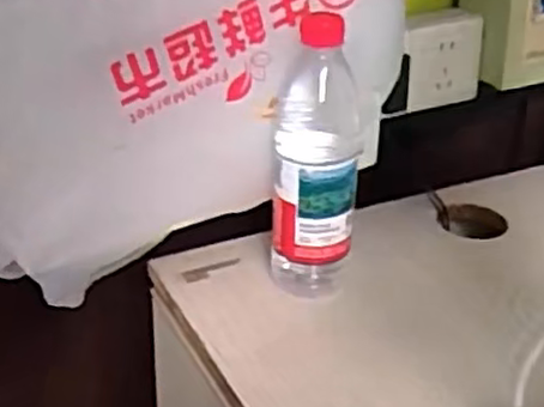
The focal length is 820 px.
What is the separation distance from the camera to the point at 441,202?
2.633 ft

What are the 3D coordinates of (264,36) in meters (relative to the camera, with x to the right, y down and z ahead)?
(-0.006, -0.117, 0.575)

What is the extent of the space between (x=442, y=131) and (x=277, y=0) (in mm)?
331

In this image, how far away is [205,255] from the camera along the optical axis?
2.332 ft

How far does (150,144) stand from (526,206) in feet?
1.331

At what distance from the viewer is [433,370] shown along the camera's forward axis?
57.9cm

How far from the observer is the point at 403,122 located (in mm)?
794

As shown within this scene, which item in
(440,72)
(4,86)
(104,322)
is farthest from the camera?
(440,72)

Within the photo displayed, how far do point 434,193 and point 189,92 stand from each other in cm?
32.5

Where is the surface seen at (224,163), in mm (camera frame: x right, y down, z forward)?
(-36, -30, 620)

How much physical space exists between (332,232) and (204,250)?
0.462ft

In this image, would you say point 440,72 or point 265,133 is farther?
point 440,72

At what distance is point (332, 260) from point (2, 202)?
0.824 ft

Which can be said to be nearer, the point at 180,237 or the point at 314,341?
the point at 314,341

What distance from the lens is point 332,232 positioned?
62.5 cm

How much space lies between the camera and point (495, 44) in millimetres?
801

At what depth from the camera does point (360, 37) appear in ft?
2.072

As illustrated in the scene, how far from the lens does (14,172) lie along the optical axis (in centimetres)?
56.9

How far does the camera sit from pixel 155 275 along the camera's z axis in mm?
691

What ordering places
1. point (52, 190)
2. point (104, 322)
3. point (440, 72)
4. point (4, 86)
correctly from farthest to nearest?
point (440, 72)
point (104, 322)
point (52, 190)
point (4, 86)

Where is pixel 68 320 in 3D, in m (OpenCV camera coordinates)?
(-0.171, 0.099, 0.685)

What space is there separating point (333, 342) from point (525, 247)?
234 millimetres

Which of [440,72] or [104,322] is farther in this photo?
[440,72]
